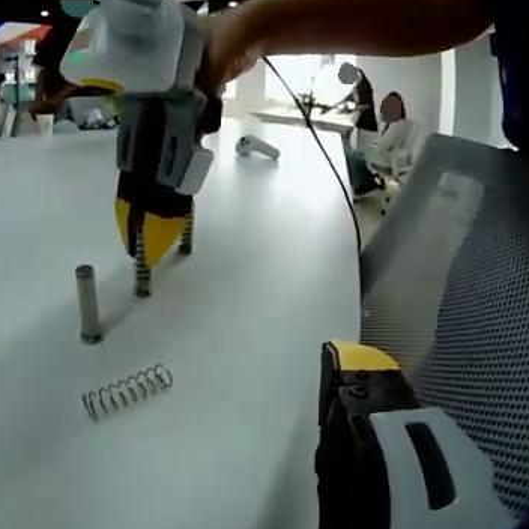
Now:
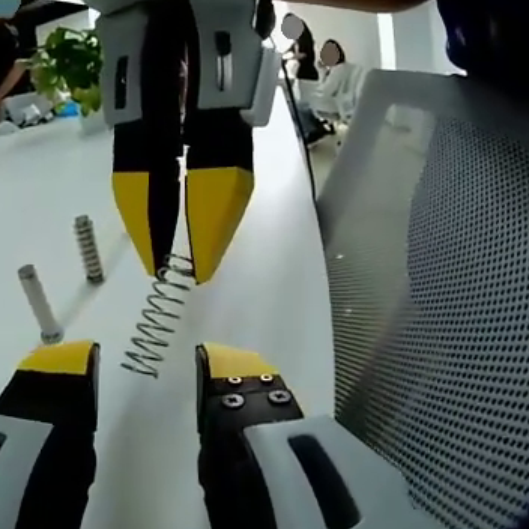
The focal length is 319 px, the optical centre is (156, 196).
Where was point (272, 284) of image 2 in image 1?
[309, 325]
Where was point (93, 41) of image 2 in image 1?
hidden
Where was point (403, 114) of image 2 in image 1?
[455, 182]
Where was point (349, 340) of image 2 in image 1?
hidden
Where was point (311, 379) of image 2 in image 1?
hidden
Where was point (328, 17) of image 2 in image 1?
[388, 67]
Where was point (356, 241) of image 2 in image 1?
[393, 297]
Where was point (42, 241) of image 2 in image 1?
[90, 244]
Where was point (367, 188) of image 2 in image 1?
[411, 248]
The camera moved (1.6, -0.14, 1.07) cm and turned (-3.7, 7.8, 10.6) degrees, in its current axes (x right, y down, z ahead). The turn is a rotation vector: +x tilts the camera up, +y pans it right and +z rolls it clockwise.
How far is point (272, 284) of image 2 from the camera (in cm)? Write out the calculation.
Match in image 1: (309, 325)
Lens distortion: too large to triangulate
Depth by eye ≈ 22.5 cm
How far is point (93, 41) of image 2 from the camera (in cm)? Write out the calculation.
Match in image 1: hidden, so can't triangulate
Depth by eye ≈ 76.9 cm
